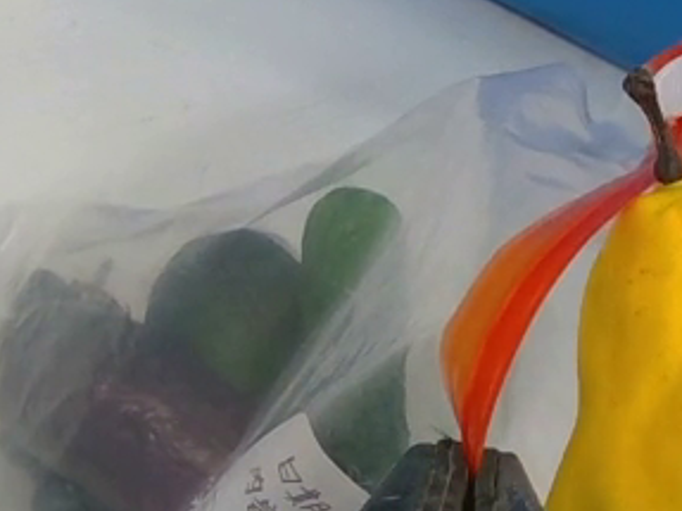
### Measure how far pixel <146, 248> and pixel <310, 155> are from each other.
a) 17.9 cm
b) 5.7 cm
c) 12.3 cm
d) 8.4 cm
d

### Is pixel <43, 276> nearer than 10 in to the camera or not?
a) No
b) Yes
a

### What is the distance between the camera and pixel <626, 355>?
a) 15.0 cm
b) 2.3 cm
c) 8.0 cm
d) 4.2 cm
a

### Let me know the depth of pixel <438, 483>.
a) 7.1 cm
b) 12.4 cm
b

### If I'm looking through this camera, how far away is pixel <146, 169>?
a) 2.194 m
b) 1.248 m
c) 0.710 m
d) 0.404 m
d

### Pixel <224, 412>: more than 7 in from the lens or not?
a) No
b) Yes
b

